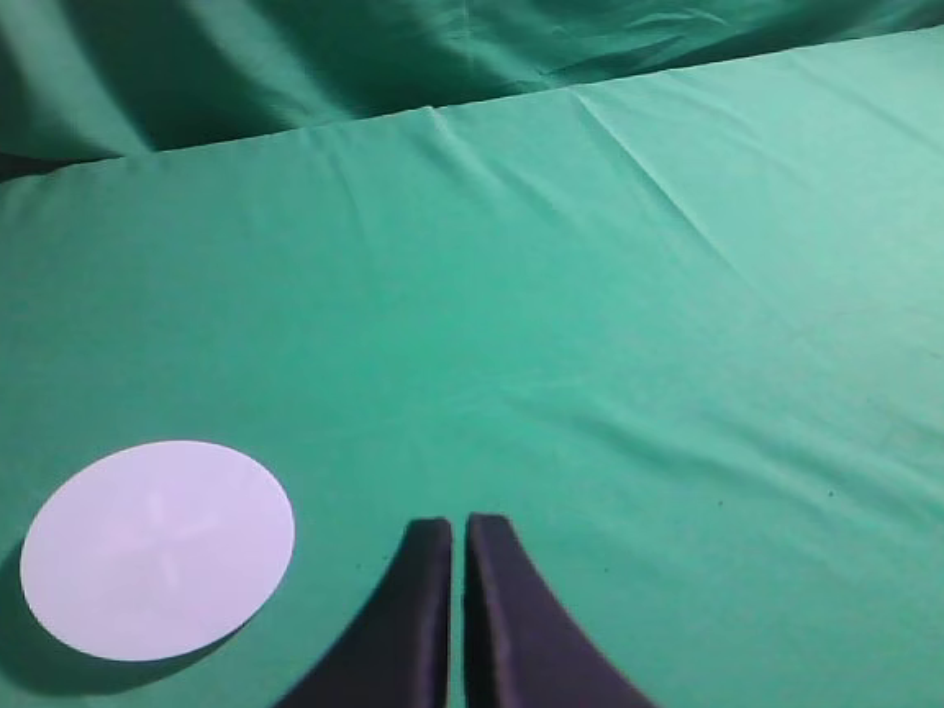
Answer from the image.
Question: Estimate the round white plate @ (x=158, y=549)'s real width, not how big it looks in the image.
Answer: ~11.8 centimeters.

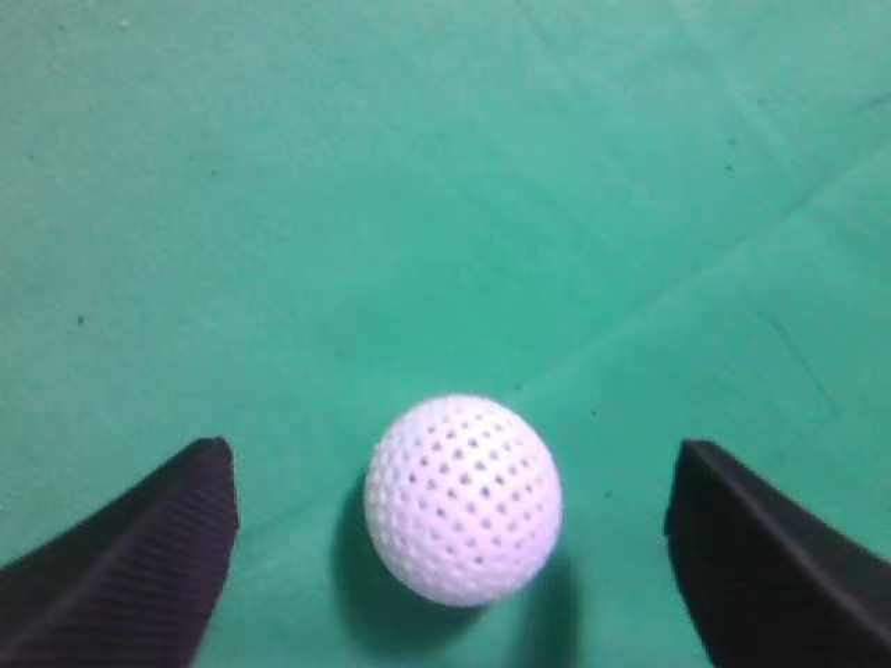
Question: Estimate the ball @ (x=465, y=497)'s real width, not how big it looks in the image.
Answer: ~3.9 centimeters.

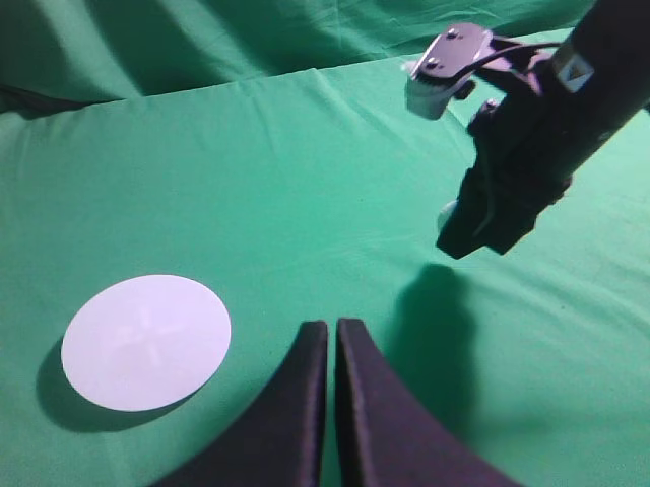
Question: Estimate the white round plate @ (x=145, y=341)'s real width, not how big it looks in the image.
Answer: ~11.8 centimeters.

